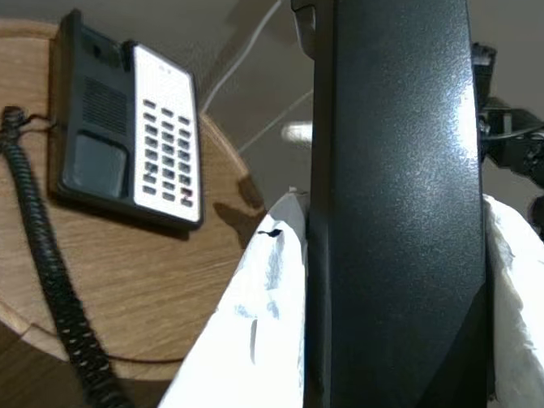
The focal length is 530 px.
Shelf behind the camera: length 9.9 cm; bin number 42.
how far pixel (345, 259) from the point at (390, 205)
(Unit: centimeters) 1.4 centimetres
how far away is the point at (390, 205) from the camera in this shot
(Unit: centimeters) 10.0 centimetres
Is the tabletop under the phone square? No, its edge is rounded.
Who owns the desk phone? Can't tell from the photo.
What's the depth to pixel (453, 47)? (Unit: centimeters) 11.2 centimetres
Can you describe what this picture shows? A desk phone with a pale keypad panel and a coiled black cord sits on a round wooden table, beside a large black object in the foreground with white-covered gripper fingers on either side.
Which has the larger distance to the camera, pixel (196, 161) or pixel (536, 100)? pixel (536, 100)
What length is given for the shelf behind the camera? 9.9 cm
